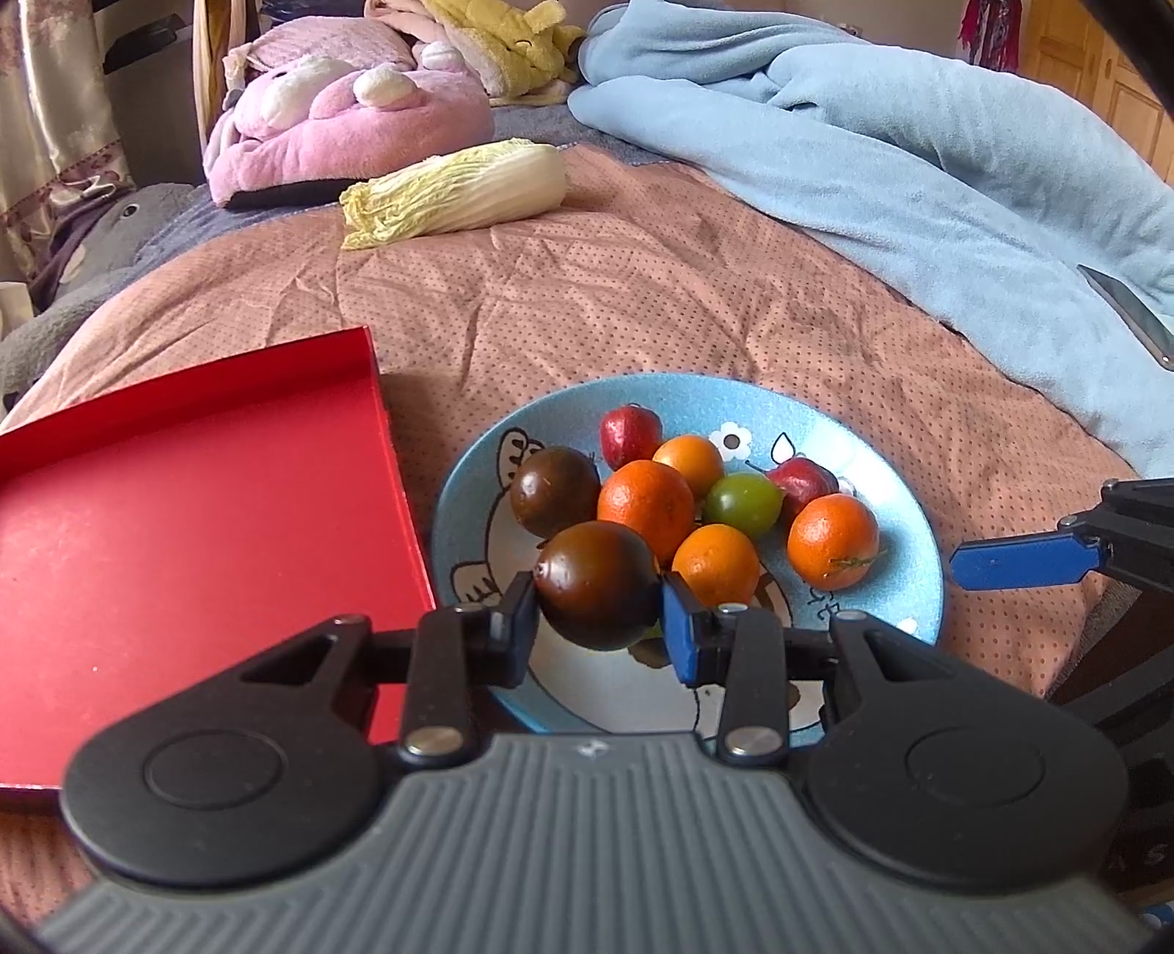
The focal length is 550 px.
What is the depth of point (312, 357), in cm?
28.2
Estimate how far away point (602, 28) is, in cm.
101.6
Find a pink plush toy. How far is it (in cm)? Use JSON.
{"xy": [320, 117], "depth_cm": 47.3}
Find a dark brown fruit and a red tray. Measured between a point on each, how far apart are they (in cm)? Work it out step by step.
Dark brown fruit: at (596, 577), depth ≈ 13.8 cm
Red tray: at (189, 518), depth ≈ 21.0 cm
Difference in the image plane ≈ 19.7 cm
Depth difference = 21.0 − 13.8 = 7.2 cm
Straight-line distance = √(difference in the image plane² + depth difference²) = √(19.7² + 7.2²) = 21.0 cm
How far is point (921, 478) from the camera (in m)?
0.258
